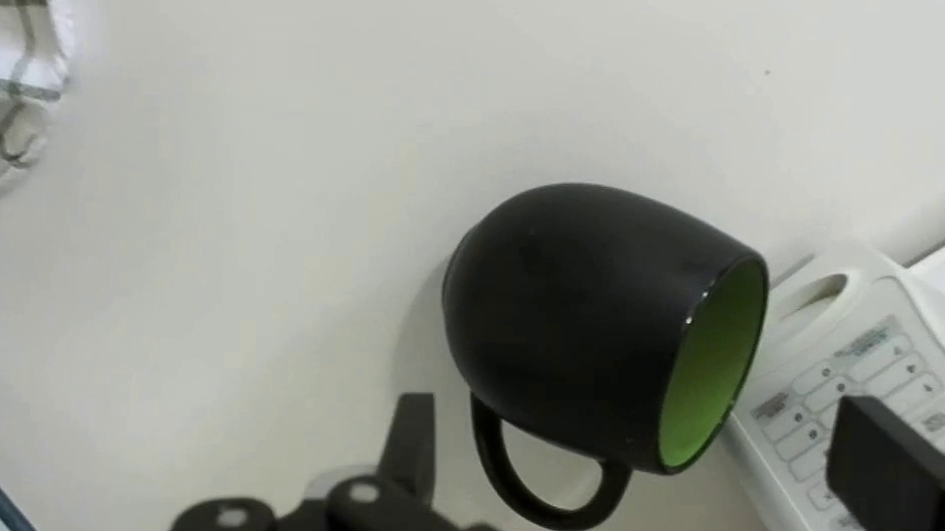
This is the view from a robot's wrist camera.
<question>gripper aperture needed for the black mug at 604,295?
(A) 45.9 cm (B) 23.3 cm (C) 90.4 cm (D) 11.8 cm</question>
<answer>D</answer>
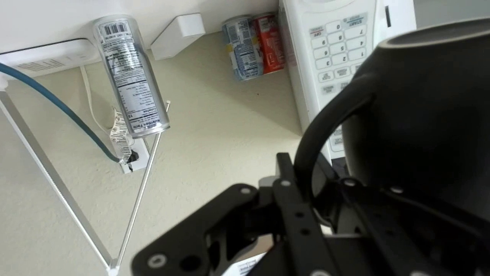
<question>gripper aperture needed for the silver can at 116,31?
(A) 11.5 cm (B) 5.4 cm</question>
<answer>B</answer>
